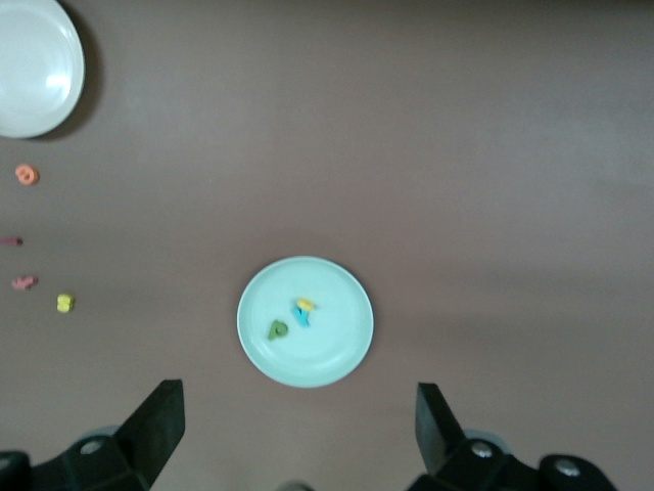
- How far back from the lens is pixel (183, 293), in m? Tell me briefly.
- 0.597 m.
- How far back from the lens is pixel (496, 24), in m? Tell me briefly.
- 0.518 m.
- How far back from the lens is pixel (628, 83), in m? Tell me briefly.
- 0.527 m.
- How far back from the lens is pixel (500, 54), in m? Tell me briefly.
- 0.524 m.
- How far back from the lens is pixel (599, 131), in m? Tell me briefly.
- 0.538 m.
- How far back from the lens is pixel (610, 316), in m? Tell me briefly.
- 0.583 m.
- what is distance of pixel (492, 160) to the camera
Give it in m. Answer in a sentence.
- I'd say 0.549 m.
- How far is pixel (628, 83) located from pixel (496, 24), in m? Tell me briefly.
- About 0.197 m, straight-line.
